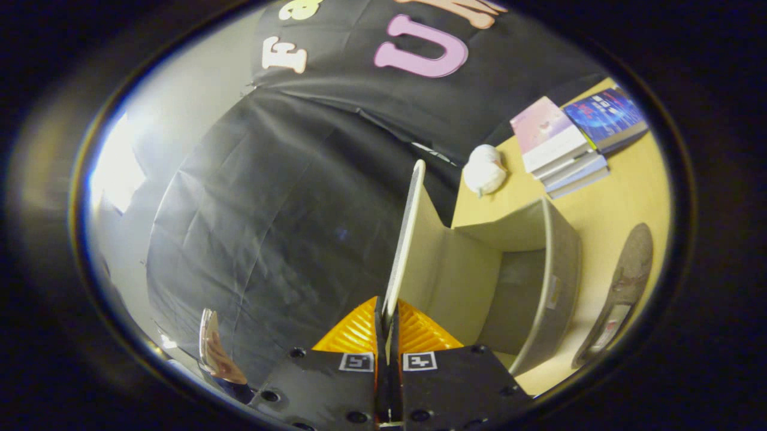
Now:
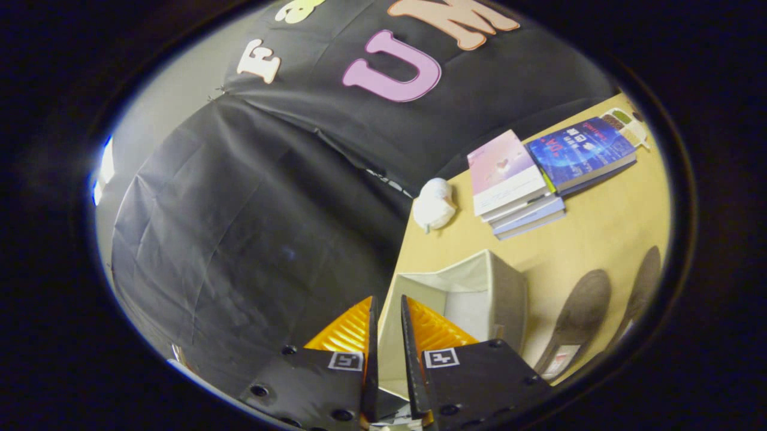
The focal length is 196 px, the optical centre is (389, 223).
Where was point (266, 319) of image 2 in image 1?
[321, 291]
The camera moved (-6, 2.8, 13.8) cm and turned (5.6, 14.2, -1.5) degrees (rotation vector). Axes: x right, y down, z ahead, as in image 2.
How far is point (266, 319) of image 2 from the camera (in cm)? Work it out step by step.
Match in image 1: (321, 291)
Lens distortion: too large to triangulate
Depth by eye ≈ 43.0 cm
